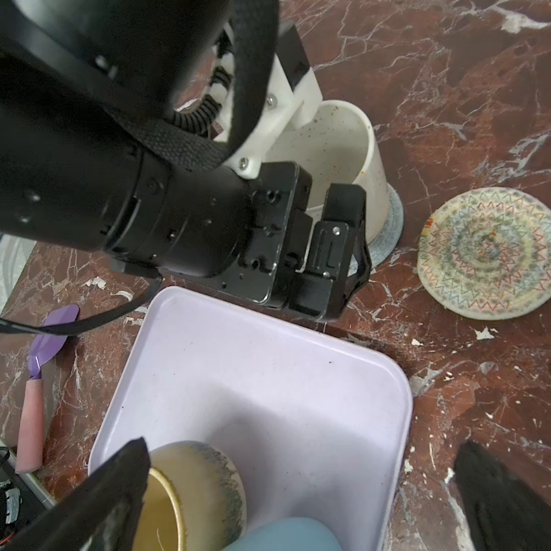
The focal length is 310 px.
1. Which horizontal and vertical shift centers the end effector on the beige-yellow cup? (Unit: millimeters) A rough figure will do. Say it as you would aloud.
sixty-six millimetres left / one hundred thirty-six millimetres down
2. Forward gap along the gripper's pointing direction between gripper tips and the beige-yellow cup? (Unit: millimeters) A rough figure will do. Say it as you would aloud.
fifty-six millimetres
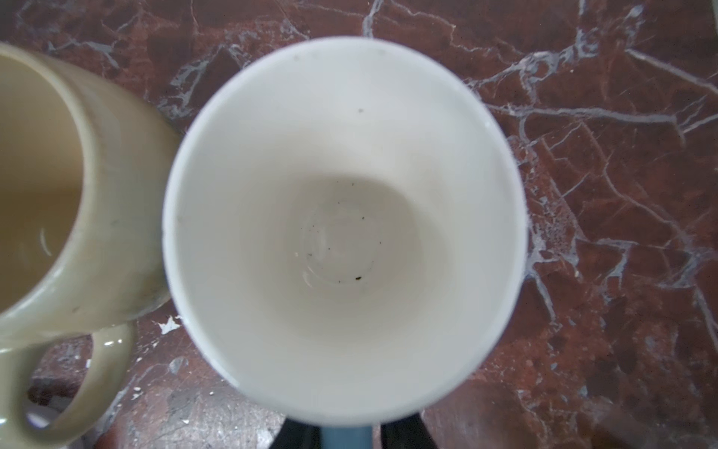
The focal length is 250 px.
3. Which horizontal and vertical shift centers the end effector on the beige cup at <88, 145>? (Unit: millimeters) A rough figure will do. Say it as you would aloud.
seventy-six millimetres left / seventy-four millimetres up
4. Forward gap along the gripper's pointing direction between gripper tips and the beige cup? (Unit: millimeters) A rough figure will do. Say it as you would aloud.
sixteen millimetres
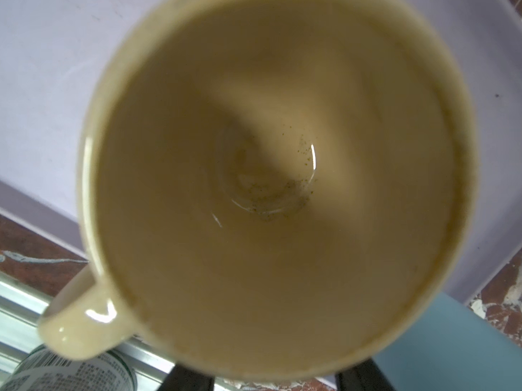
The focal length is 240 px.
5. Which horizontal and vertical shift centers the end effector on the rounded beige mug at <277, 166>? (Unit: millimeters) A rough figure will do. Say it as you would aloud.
five millimetres right / forty-five millimetres up
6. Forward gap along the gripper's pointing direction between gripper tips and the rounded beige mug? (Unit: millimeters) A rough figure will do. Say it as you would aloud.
fifty-four millimetres
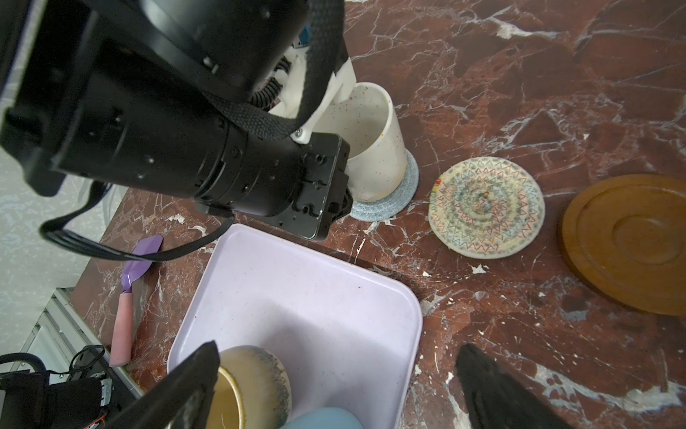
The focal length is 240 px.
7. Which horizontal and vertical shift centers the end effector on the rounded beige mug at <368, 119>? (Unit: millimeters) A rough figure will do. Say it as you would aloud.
forty-two millimetres right / fifty-five millimetres up
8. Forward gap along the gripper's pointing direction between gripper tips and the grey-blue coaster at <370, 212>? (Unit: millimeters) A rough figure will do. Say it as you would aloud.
two hundred eight millimetres
